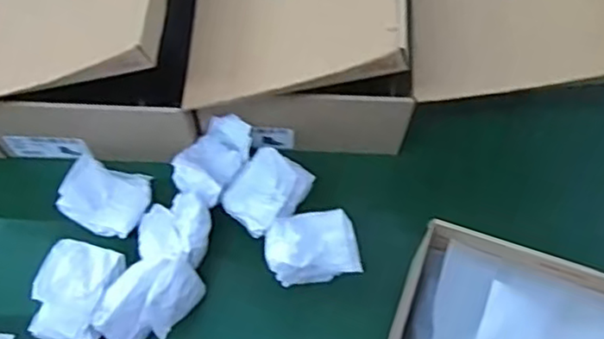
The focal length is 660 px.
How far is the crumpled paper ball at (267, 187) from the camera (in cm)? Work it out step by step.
Endpoints: (294, 161), (241, 226)
True size ≈ 9.7 cm
Apparent size = √((294 - 241)² + (226 - 161)²) = 84 px
Depth = focal length × true size / apparent size = 660 × 9.7 / 84 = 76.2 cm
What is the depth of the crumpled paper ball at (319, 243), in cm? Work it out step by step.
Endpoints: (264, 258), (356, 239)
True size ≈ 10.8 cm
Apparent size = √((356 - 264)² + (258 - 239)²) = 94 px
Depth = focal length × true size / apparent size = 660 × 10.8 / 94 = 75.8 cm
